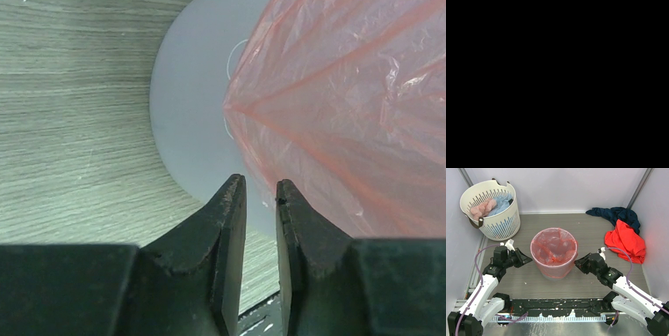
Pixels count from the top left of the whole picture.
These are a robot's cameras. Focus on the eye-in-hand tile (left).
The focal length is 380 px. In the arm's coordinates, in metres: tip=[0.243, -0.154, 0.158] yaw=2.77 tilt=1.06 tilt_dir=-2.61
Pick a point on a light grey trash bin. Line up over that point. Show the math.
Light grey trash bin: pixel (193, 109)
Spot straight below the gripper: (96, 147)
Offset right in the picture ≈ 0.034 m
Offset up in the picture ≈ 0.025 m
Picture right, in the arm's axes = (cos(yaw), sin(yaw)) = (cos(2.77), sin(2.77)) = (-0.932, 0.363)
Picture up, in the arm's axes = (-sin(yaw), cos(yaw)) = (-0.363, -0.932)
Move = offset right · picture right + offset up · picture up = 0.034 · (-0.932, 0.363) + 0.025 · (-0.363, -0.932) = (-0.041, -0.011) m
Target = tip + move = (0.243, -0.154) + (-0.041, -0.011) = (0.202, -0.165) m
Length of the move = √((-0.041)² + (-0.011)²) = 0.042 m
Lined up before moving (within 0.02 m)? 0.042 ≥ 0.02, so no
